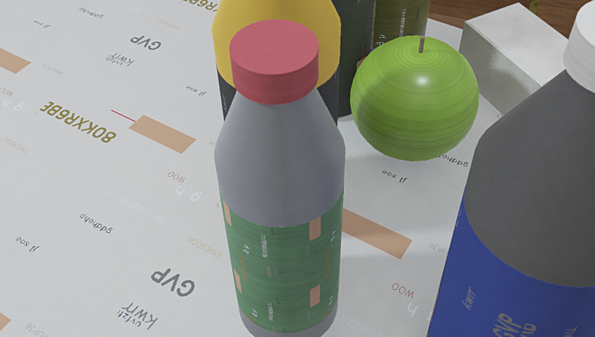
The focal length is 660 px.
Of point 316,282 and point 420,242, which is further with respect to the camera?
point 420,242

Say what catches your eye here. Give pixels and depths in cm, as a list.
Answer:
- bottle [281,183]: 23.6 cm

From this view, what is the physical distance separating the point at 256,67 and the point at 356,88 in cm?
17.6

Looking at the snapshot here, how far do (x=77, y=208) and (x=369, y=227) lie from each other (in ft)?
0.560

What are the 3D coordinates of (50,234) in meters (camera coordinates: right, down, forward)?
(-0.141, 0.037, 0.373)

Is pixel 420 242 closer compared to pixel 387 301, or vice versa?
pixel 387 301

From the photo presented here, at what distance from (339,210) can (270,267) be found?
0.037 meters

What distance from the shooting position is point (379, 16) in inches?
17.27

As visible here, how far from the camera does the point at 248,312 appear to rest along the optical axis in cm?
31.1

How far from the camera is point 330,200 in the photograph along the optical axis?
0.253 m

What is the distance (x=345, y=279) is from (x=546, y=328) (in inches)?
5.22

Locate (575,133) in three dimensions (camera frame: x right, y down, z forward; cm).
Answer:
(8.0, -1.0, 18.8)

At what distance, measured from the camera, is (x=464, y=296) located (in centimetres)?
25.0

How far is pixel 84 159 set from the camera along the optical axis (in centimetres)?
41.2

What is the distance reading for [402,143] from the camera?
36.9 cm

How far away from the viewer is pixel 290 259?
26.7 cm

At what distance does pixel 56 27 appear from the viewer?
50.7cm

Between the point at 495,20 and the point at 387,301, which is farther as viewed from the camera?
the point at 495,20
